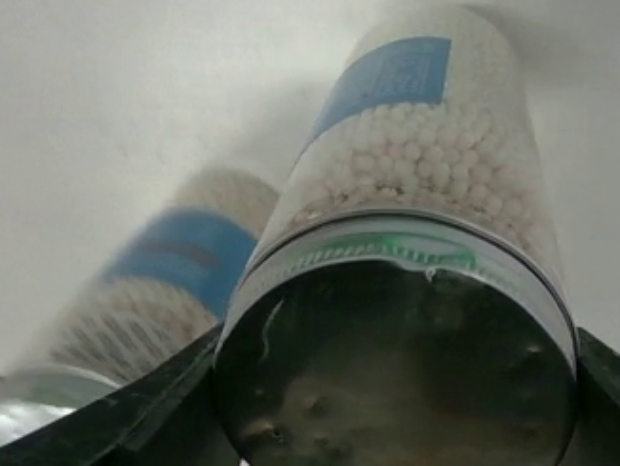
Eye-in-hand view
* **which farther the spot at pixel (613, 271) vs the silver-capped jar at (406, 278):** the spot at pixel (613, 271)
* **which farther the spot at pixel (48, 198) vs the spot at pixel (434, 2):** the spot at pixel (48, 198)
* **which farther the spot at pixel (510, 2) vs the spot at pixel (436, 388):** the spot at pixel (510, 2)
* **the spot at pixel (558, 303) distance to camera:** 12 cm
